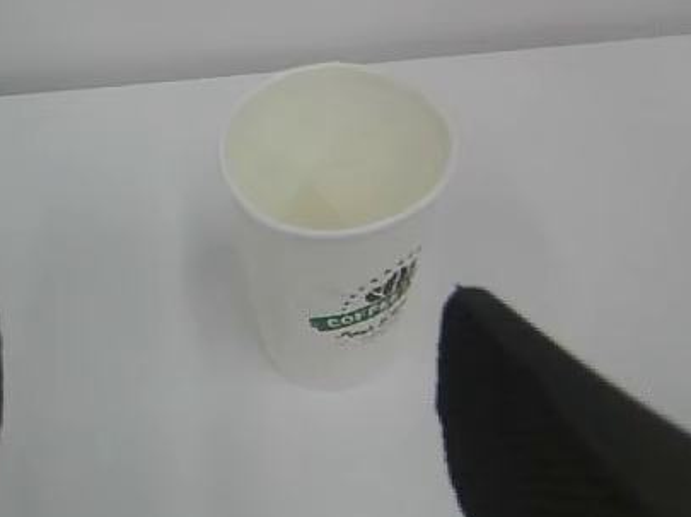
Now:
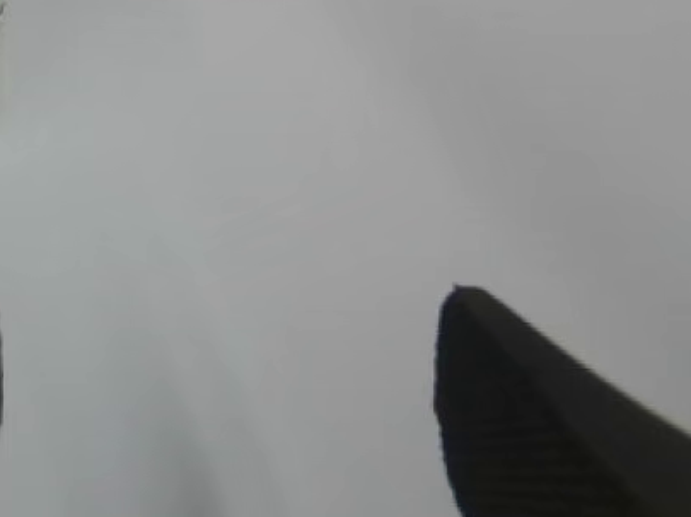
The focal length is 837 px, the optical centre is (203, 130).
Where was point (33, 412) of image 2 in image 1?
out of view
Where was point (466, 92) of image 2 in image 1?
out of view
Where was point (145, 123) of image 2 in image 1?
hidden
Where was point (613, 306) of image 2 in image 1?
out of view
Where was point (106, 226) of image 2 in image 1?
hidden
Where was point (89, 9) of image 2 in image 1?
[465, 251]
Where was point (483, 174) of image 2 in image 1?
out of view
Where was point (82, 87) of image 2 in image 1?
hidden
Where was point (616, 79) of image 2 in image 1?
out of view
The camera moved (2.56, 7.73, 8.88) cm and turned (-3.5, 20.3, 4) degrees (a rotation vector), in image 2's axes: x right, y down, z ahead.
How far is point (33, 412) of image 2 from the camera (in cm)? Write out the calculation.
In image 1: out of view, so can't triangulate
Depth ≈ 21.5 cm
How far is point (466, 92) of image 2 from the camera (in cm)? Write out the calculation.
In image 1: out of view, so can't triangulate
Depth ≈ 32.5 cm
